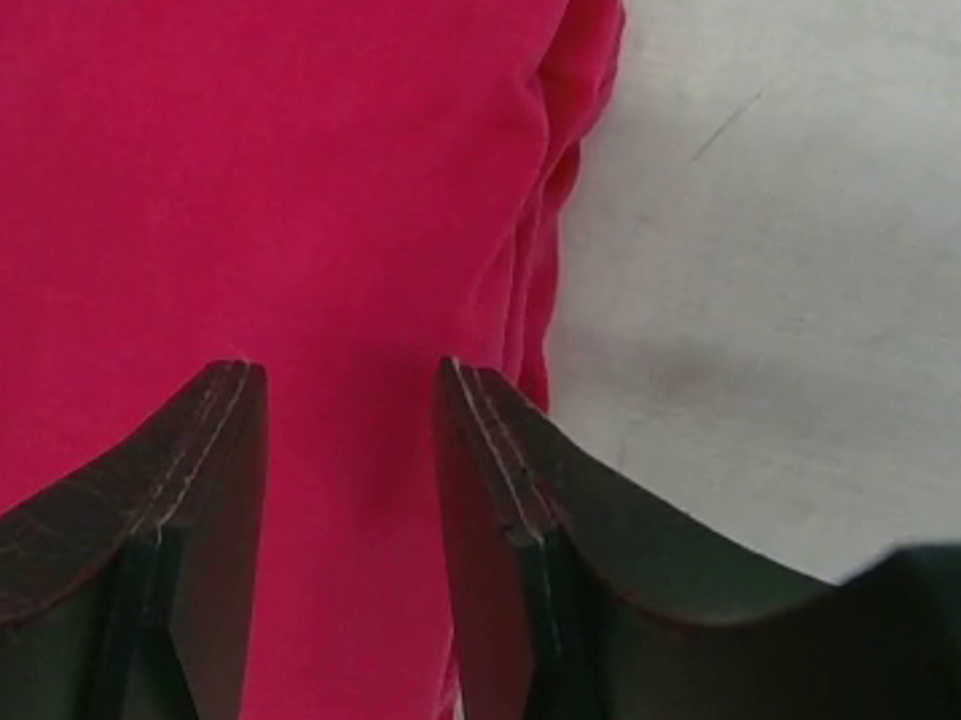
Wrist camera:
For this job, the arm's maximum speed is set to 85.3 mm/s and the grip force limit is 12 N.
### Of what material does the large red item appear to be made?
Soft fabric

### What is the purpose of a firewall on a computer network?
A firewall monitors network traffic and blocks connections that are not permitted by its rules.

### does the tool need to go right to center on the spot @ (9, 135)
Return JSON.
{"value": false}

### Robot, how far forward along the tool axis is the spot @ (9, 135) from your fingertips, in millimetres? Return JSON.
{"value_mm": 67}

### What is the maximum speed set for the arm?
85.3 mm/s

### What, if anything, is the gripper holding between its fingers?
Nothing appears to be held

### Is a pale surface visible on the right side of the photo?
Yes, a pale surface is visible on the right side.

